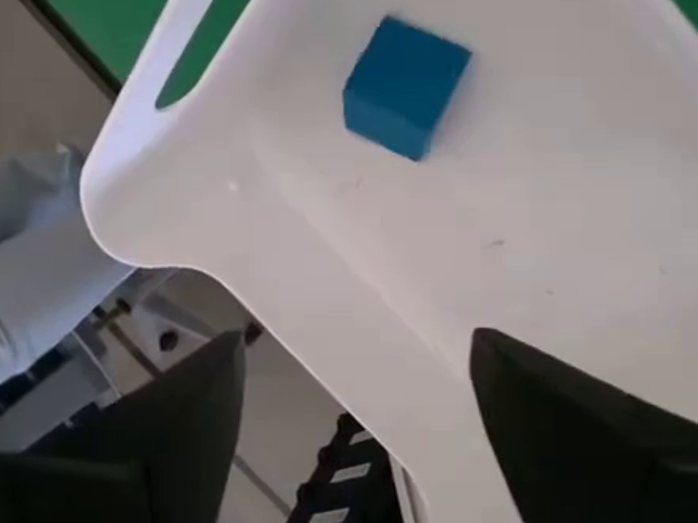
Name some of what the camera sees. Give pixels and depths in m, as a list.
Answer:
- white tray (556,246): 0.184 m
- blue cube (407,84): 0.160 m

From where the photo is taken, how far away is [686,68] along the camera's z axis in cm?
14.4

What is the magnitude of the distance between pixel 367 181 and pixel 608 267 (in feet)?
0.294

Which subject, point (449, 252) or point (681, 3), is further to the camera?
point (449, 252)

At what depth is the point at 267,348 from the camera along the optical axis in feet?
4.924

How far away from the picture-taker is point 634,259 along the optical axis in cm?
17.6

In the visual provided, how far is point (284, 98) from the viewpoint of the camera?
191 millimetres

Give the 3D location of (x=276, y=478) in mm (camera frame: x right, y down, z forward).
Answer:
(-267, 791, 1832)

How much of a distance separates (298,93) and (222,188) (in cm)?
4.5

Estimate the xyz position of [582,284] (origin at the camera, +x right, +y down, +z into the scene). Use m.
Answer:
(0.082, 0.008, 0.188)

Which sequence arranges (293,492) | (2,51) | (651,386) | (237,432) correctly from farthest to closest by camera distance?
(293,492)
(2,51)
(651,386)
(237,432)

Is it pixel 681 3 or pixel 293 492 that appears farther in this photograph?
pixel 293 492

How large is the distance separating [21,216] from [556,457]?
88.2 centimetres

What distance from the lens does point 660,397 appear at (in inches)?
7.84

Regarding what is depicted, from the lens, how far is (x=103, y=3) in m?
0.203

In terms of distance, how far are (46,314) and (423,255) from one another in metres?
0.690

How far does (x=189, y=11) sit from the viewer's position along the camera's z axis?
4.16 inches

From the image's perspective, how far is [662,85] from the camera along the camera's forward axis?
0.486 feet
